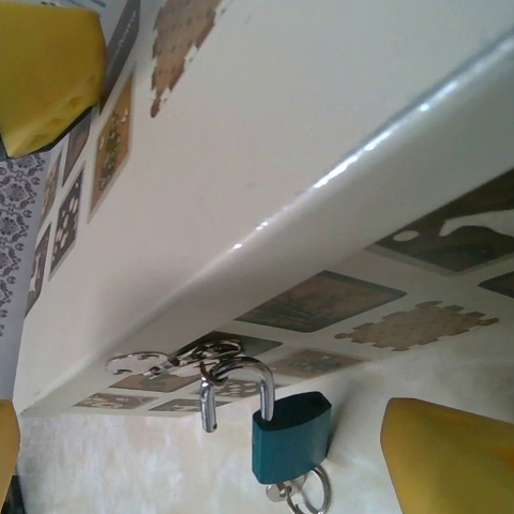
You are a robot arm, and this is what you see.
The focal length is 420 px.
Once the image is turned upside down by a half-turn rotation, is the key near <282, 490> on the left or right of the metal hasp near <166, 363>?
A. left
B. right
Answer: A
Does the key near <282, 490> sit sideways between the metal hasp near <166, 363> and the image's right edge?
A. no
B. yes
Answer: B
